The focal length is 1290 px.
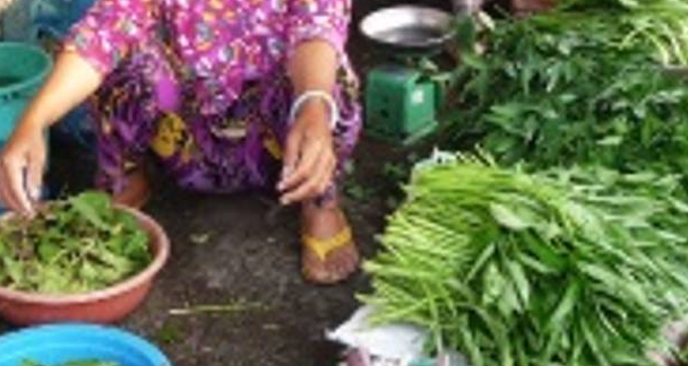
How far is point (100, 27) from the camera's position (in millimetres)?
3435

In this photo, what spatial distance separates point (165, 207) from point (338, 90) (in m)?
0.79

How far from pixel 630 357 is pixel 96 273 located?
134 centimetres

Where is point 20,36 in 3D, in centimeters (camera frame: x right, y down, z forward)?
(-114, -52, 448)

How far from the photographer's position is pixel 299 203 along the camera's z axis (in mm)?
3886

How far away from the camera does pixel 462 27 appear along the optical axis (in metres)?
4.22

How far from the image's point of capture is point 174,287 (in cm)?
361

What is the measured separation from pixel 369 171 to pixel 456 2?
92 cm

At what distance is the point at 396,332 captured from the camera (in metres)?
3.08

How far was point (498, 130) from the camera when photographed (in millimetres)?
3689

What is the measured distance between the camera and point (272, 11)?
357 cm

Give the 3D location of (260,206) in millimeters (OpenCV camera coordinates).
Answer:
(-259, 72, 3994)

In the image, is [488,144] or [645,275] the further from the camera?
[488,144]

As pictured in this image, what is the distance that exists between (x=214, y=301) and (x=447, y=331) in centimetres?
82

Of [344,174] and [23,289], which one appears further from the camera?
[344,174]

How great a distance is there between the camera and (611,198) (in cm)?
324

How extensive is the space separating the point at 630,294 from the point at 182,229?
4.86ft

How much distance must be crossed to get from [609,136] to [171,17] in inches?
48.7

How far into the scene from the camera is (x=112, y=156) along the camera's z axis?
370 cm

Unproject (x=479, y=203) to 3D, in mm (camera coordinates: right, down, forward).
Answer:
(323, 52, 3142)

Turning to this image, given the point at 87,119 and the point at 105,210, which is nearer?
the point at 105,210
